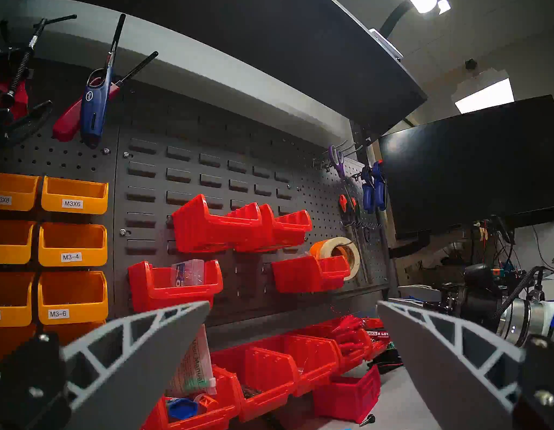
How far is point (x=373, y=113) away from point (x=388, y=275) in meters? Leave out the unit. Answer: 0.649
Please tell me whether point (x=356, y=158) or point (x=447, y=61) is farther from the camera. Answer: point (x=447, y=61)
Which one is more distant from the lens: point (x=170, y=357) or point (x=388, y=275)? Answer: point (x=388, y=275)
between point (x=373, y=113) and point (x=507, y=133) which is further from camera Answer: point (x=373, y=113)
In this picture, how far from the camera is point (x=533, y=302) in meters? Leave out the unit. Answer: 0.301
